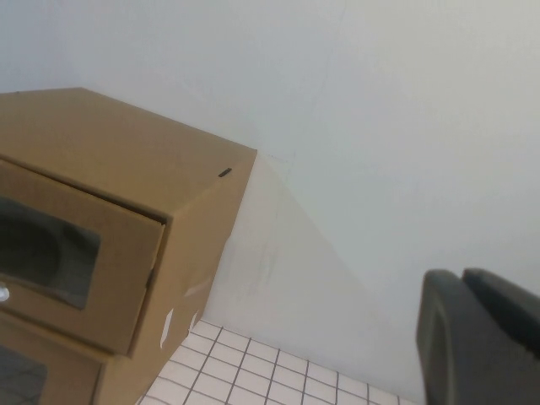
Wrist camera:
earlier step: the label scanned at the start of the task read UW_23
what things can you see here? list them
a brown cabinet with dark glass panels, a pale wall, white tiles with dark lines, and a dark gripper at the edge.
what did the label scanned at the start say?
it read UW_23
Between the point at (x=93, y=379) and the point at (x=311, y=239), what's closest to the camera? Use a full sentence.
Checking the point at (x=93, y=379) against the point at (x=311, y=239), the one with less depth is the point at (x=93, y=379).
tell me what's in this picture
a tilted view of a brown cabinet with dark glass-like panels standing against a plain pale wall, with white tiles below and part of a dark gripper at the lower right.
